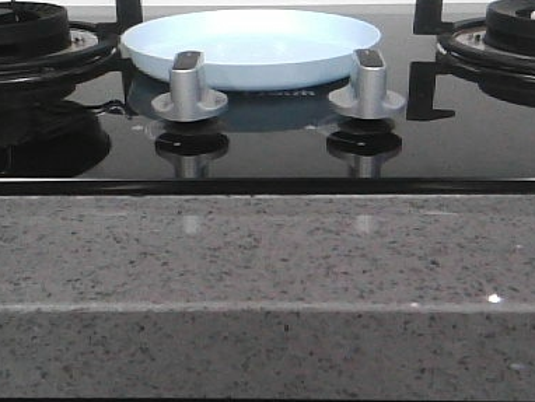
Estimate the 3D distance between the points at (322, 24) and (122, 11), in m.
0.160
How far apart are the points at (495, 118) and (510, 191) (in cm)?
55.6
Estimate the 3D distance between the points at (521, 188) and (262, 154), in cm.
56.2
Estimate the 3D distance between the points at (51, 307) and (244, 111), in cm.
22.0
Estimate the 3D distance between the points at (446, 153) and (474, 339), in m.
0.634
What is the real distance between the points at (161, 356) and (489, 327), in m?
0.113
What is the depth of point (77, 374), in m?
0.245
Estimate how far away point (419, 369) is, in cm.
24.1
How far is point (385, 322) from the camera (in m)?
0.234
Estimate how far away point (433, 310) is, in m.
0.234
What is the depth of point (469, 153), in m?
0.844
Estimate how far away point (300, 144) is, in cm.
85.3
